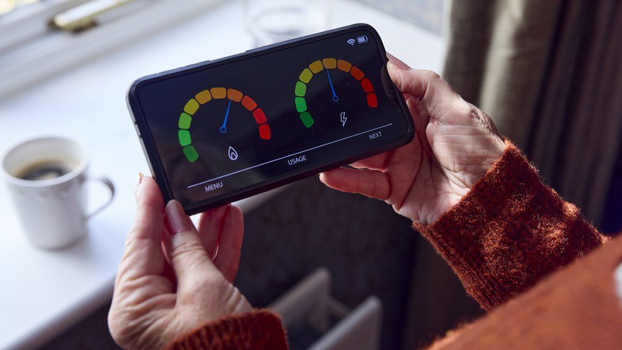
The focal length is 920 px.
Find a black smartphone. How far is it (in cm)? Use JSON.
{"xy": [267, 116], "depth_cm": 52.4}
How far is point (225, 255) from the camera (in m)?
0.517
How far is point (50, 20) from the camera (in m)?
0.738
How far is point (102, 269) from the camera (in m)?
0.598
